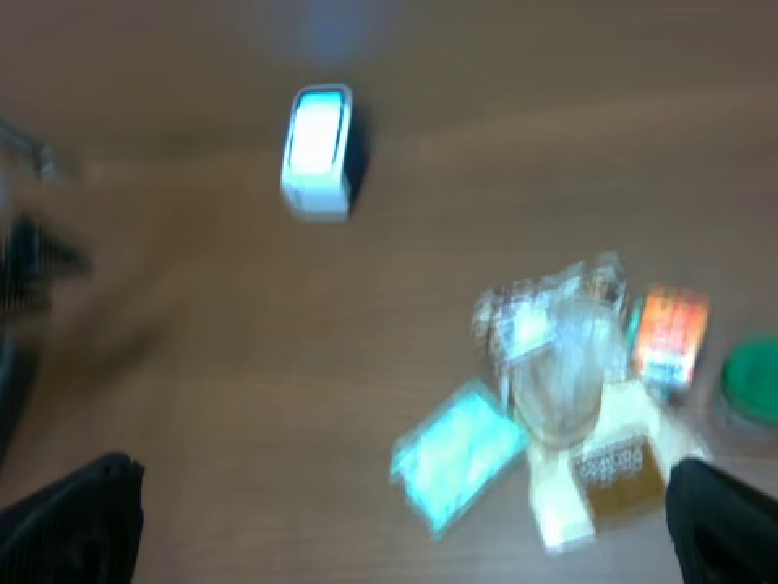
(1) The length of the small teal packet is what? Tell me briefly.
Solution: Best guess, 0.124 m.
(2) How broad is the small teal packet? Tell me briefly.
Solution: Probably around 0.089 m.
